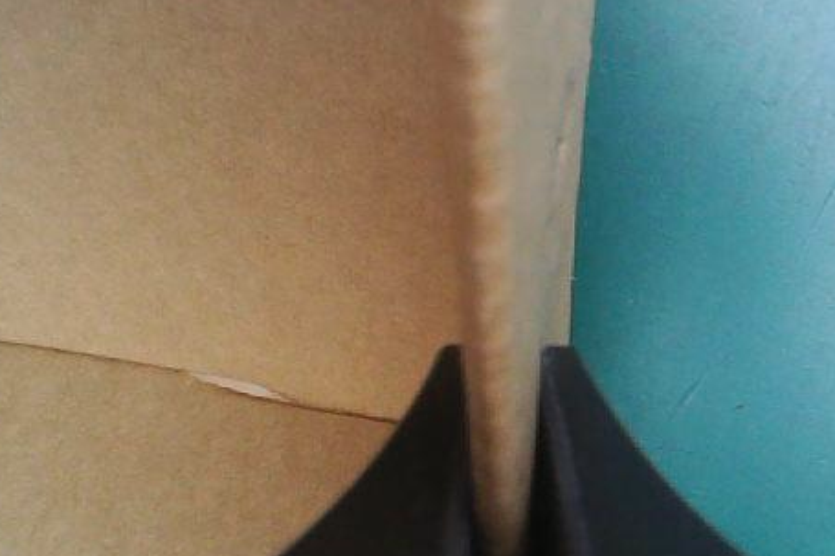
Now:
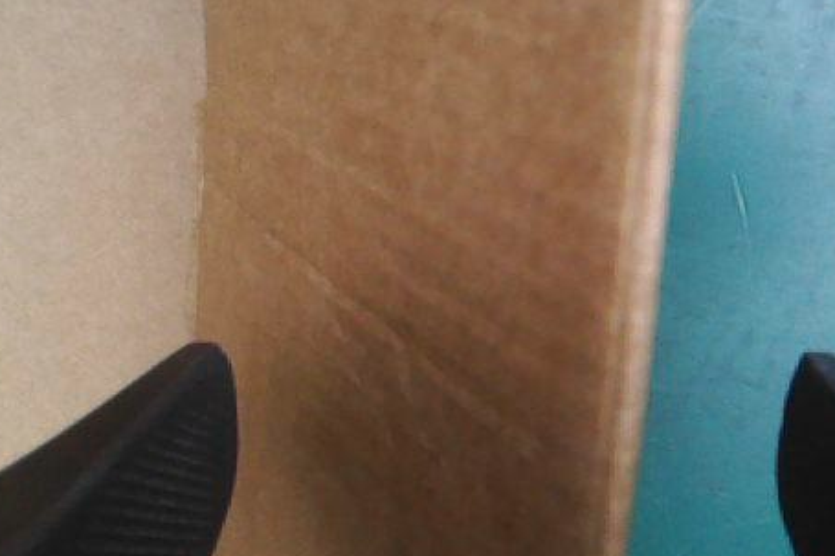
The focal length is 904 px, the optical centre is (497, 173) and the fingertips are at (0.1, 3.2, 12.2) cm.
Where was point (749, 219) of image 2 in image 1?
out of view
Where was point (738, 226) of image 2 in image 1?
out of view
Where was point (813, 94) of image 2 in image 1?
out of view
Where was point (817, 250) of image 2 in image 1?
out of view
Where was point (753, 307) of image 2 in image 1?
[766, 37]
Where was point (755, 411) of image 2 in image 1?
[769, 126]
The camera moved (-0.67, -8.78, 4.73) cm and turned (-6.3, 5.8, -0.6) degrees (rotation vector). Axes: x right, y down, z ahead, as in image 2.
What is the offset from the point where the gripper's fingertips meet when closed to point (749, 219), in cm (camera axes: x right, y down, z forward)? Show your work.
Same point in image 1: out of view, so can't triangulate
Estimated depth ≈ 18.3 cm
Right of the camera = (x - centre x) · depth / focal length = (749 - 497) · 18.3 / 904 = 5.1 cm
Down from the camera = (y - centre y) · depth / focal length = (219 - 173) · 18.3 / 904 = 0.9 cm
From the fingertips = (right, down, depth) - fingertips = (5.1, 0.9, 18.3) - (0.1, 3.2, 12.2) = (5.0, -2.3, 6.1) cm
Would the fingertips close on that exact spot? no
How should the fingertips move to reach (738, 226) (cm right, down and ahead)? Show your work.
Same point in image 1: out of view, so can't triangulate
Estimated depth ≈ 18.3 cm
Right of the camera = (x - centre x) · depth / focal length = (738 - 497) · 18.3 / 904 = 4.9 cm
Down from the camera = (y - centre y) · depth / focal length = (226 - 173) · 18.3 / 904 = 1.1 cm
From the fingertips = (right, down, depth) - fingertips = (4.9, 1.1, 18.3) - (0.1, 3.2, 12.2) = (4.8, -2.1, 6.1) cm
Would the fingertips close on that exact spot? no
